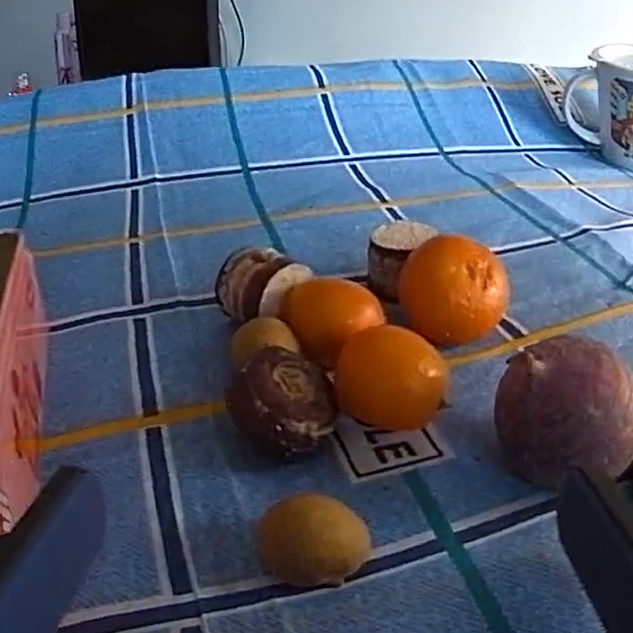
From the camera's view, the space between the small yellow-brown fruit located at <314, 539> and the purple round fruit located at <567, 407> lies on which side of the small yellow-brown fruit located at <314, 539>, left or right?
1. left 2. right
2.
Suppose someone exchanges the positions of the purple round fruit located at <567, 407> and the small yellow-brown fruit located at <314, 539>; where would the purple round fruit located at <567, 407> sit relative to the small yellow-brown fruit located at <314, 539> in the photo, left or right?
1. left 2. right
1.
